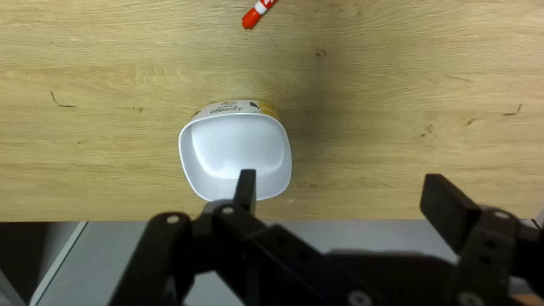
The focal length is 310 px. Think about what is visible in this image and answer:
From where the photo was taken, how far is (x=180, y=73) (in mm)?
475

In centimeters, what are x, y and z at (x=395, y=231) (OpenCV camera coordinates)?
(46.1, 29.6, 118.4)

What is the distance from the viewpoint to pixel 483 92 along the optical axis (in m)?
0.523

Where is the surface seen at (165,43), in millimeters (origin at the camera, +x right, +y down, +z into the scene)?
(-158, -159, 451)

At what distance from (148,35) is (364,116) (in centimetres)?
36.0

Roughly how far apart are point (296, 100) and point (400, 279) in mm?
440

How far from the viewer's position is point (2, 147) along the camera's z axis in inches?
20.83

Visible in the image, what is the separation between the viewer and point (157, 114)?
1.676 feet

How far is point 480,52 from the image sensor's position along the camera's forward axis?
0.485 m

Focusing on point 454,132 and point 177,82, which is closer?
point 177,82

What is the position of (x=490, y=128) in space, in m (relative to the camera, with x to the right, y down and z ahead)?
(0.390, -0.045, 0.564)

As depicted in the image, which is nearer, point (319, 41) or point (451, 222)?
point (451, 222)

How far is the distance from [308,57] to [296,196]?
28.0 cm

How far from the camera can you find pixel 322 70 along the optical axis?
0.486 meters

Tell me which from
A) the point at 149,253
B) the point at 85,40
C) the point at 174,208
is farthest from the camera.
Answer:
the point at 174,208

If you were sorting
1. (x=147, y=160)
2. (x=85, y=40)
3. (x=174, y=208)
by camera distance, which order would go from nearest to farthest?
(x=85, y=40) < (x=147, y=160) < (x=174, y=208)

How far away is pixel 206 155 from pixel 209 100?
10.4 centimetres

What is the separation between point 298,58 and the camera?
473 mm

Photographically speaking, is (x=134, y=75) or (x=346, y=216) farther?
(x=346, y=216)

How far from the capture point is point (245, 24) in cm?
43.6

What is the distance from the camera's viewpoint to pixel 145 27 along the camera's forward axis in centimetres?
43.8

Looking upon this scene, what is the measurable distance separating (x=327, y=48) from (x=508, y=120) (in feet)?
1.194

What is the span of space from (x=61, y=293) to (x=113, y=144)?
935mm
